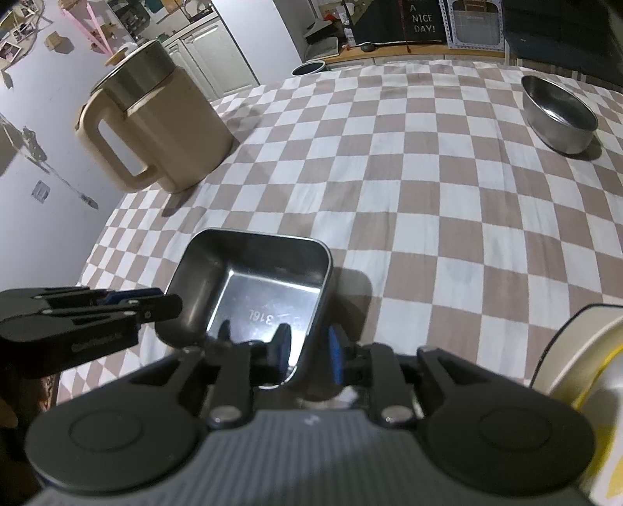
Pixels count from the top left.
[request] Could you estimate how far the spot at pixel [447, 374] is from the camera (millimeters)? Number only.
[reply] 72
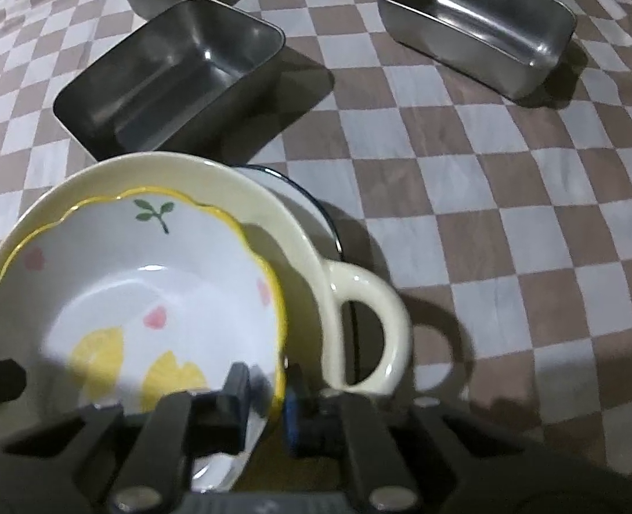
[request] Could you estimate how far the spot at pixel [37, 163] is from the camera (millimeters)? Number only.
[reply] 270
